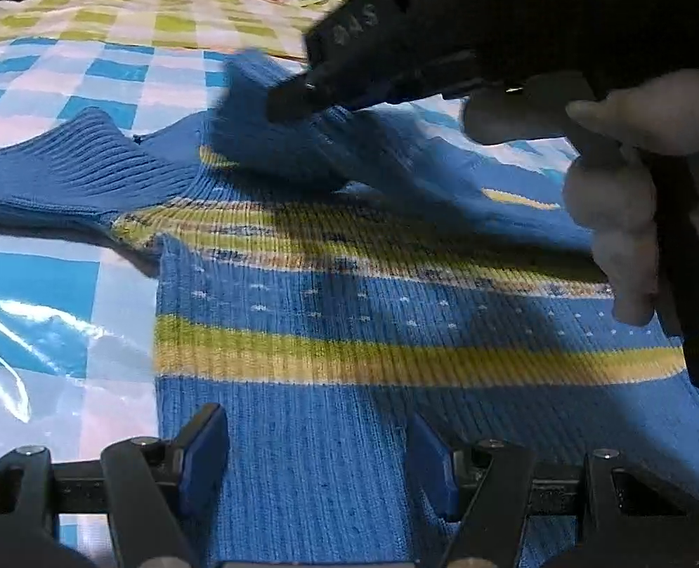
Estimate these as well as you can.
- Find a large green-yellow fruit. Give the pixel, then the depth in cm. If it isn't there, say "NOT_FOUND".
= NOT_FOUND
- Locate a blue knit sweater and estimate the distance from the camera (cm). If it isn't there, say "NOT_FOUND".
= (313, 341), 20.4 centimetres
